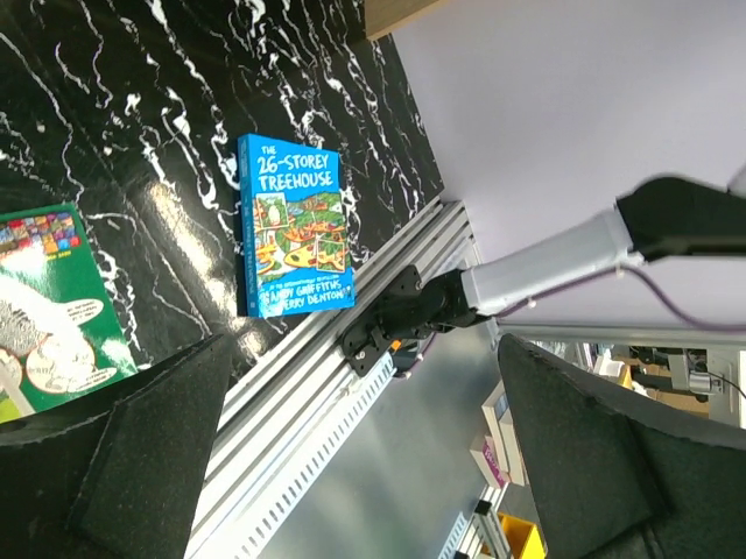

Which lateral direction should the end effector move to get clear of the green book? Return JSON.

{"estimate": "right"}

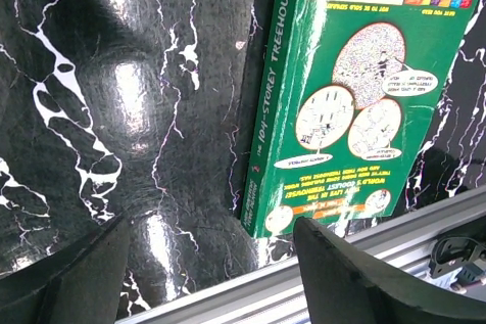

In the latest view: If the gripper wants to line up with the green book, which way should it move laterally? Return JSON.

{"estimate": "right"}

